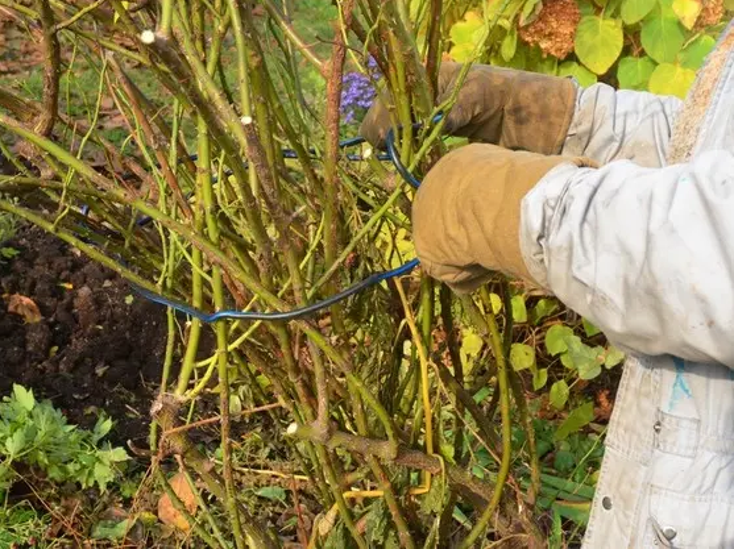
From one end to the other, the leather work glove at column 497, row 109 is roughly 0.8 feet.
